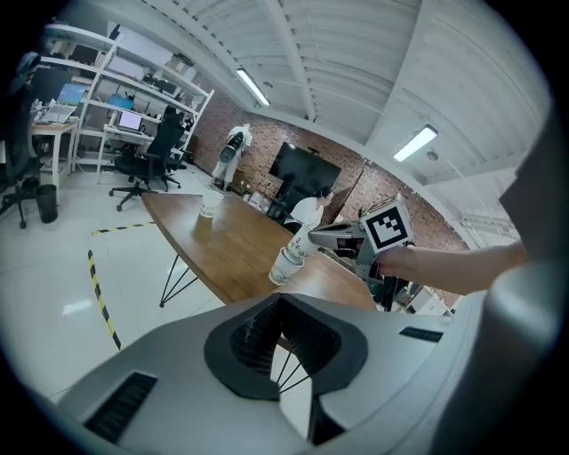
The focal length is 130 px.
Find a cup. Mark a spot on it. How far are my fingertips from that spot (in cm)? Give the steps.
Where the fingertips would meet: at (290, 284), depth ≈ 11.0 cm
Cup: at (283, 269), depth ≈ 33.1 cm
Ahead = object depth - fingertip depth = 33.1 - 11.0 = 22.1 cm
Right of the fingertips ≈ -0.2 cm
Down from the fingertips ≈ 6.6 cm
Straight-line distance = sqrt(ahead^2 + right^2 + down^2) = sqrt(22.1^2 + (-0.2)^2 + 6.6^2) = 23.1 cm
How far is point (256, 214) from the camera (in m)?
0.783
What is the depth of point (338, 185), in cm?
290.3
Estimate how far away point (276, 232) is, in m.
0.694
